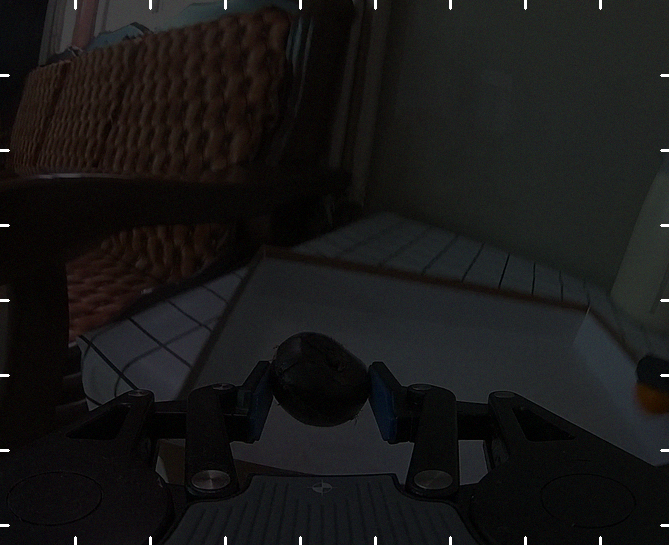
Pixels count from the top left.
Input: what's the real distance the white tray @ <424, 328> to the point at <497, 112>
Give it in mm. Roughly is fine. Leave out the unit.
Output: 449
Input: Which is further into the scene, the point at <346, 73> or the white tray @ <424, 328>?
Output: point at <346, 73>
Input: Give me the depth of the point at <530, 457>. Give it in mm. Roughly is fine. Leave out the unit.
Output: 63
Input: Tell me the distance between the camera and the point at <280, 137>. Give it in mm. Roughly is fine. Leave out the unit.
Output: 556
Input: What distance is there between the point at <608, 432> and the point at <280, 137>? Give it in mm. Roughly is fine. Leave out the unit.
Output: 558
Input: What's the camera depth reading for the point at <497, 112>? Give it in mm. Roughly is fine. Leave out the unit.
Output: 563
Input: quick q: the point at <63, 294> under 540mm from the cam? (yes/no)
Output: Yes
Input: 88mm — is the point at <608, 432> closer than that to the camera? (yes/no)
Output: No
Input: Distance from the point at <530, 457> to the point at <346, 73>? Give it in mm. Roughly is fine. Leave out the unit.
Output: 680
